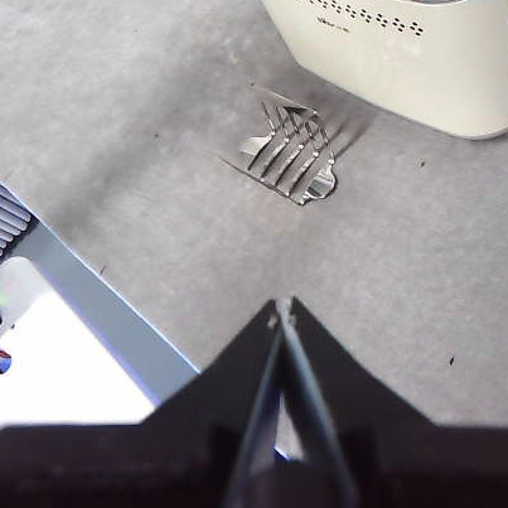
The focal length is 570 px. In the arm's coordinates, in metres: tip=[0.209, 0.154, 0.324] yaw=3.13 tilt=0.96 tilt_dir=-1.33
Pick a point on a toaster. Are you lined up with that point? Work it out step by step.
Toaster: at (425, 4)
Going straight down, the gripper lands at: (439, 484)
Error right in the image ≈ 0.043 m (measured parallel to the ground, though from here the point appears left of the landing spot)
Error up in the image ≈ 0.239 m
Image right, in the arm's axes = (cos(yaw), sin(yaw)) = (cos(3.13), sin(3.13)) = (-1.000, 0.012)
Image up, in the arm's axes = (-sin(yaw), cos(yaw)) = (-0.012, -1.000)
Move = error right * image right + error up * image up = 0.043 * (-1.000, 0.012) + 0.239 * (-0.012, -1.000) = (-0.046, -0.238) m
Goal = tip + move = (0.209, 0.154) + (-0.046, -0.238) = (0.163, -0.084) m
Distance to move = sqrt((-0.046)^2 + (-0.238)^2) = 0.242 m
Lined up (within 0.02 m)? 0.242 >= 0.02, so no
